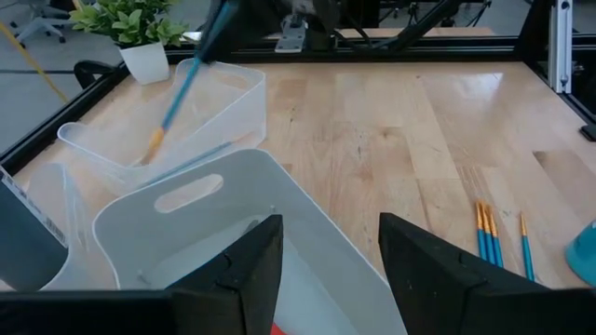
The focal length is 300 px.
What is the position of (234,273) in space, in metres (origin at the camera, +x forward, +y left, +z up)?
(0.065, 0.014, -0.022)

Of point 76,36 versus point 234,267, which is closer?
point 234,267

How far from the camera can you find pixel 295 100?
0.47 metres

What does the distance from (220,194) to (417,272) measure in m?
0.22

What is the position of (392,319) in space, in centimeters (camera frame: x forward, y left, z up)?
(17.3, -5.3, -8.6)

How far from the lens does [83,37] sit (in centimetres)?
328.4

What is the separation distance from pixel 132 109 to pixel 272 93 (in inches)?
8.85

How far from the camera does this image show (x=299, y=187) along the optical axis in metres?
0.23

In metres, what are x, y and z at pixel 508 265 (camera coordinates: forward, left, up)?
(0.253, -0.176, -0.080)

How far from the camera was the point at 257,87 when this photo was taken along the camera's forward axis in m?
0.33

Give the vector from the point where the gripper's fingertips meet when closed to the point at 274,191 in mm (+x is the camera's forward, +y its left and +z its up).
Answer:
(163, 34, 1)

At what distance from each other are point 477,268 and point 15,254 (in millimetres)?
307

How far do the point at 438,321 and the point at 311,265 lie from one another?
0.632 feet

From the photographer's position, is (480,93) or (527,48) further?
(527,48)

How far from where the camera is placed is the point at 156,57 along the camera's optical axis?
51.4 cm

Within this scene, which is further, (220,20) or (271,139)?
(271,139)

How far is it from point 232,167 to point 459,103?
0.35 metres

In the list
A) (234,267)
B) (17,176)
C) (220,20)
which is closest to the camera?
(234,267)

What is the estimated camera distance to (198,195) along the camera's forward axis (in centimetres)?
26.8

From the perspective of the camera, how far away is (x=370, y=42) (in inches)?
22.00

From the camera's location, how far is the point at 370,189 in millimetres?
325

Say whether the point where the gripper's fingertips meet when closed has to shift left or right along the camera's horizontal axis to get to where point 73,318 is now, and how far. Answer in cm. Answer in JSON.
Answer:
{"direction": "left", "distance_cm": 3.8}

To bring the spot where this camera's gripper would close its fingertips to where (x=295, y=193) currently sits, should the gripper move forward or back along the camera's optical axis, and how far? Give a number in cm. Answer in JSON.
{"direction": "forward", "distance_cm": 12.7}

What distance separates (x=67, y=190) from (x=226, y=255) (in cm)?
23.4

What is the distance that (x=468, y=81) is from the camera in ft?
1.59

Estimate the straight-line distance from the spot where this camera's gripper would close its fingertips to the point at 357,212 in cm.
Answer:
20.1

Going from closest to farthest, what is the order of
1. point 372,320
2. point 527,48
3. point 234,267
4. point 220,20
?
point 234,267, point 372,320, point 220,20, point 527,48
